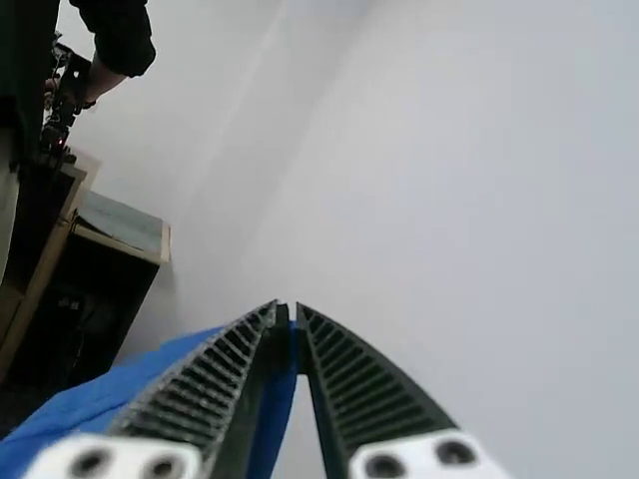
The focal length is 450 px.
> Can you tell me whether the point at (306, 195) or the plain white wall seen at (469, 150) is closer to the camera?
Pretty sure it's the plain white wall seen at (469, 150).
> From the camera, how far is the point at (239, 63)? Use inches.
The depth is 53.5 inches.
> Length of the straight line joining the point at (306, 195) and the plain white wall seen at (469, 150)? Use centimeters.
roughly 41.3 centimeters
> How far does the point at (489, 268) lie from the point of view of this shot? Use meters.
0.540 meters.
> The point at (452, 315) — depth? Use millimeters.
Somewhere near 570 millimeters.
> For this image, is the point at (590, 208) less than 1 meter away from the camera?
Yes.
